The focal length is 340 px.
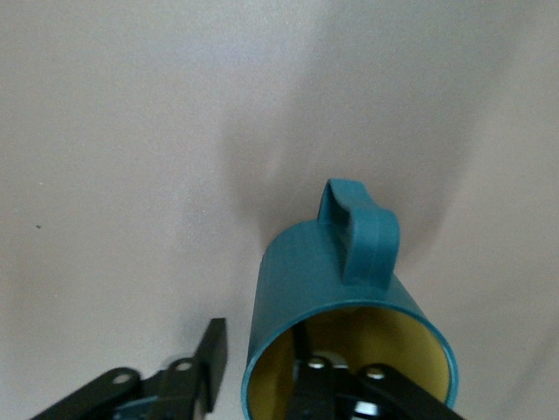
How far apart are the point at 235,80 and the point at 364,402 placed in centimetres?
15.7

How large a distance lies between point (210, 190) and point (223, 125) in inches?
1.47

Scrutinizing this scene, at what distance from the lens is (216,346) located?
0.443 feet

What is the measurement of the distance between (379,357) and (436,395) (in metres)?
0.04

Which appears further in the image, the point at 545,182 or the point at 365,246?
the point at 545,182

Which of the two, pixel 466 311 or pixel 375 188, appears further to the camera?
pixel 466 311

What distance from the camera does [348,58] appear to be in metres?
0.18

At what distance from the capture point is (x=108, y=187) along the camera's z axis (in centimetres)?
19.5

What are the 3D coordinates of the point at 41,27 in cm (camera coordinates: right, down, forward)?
(-12.1, -9.3, 16.9)

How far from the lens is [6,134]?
0.18m

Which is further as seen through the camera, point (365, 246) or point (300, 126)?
point (300, 126)

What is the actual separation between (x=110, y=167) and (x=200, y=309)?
103mm

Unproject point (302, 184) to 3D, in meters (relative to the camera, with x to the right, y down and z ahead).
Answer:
(0.012, -0.016, 0.195)

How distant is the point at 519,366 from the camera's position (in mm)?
231

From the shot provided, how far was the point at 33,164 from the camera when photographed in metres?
0.19

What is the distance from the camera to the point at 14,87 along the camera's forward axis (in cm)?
17.8

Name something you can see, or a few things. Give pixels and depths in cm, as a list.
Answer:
- dark teal cup (323, 271): 13.0 cm

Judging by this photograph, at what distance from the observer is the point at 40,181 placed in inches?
7.61
